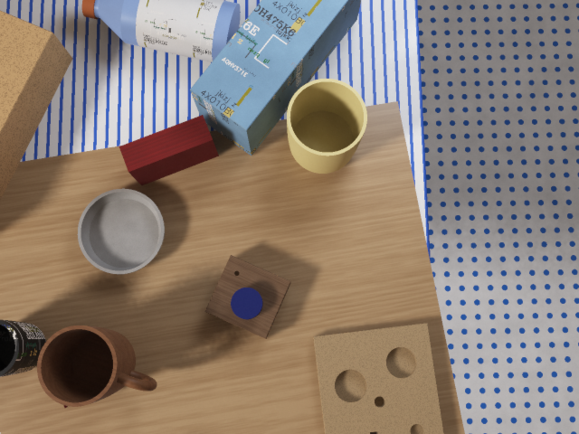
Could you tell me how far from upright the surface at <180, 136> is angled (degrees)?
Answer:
90
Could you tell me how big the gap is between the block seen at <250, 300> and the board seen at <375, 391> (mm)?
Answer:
45
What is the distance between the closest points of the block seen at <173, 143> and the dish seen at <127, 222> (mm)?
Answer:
10
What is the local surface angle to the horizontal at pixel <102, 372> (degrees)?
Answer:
0
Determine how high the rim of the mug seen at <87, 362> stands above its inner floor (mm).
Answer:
91
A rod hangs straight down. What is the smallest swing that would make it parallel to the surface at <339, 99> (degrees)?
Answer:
1
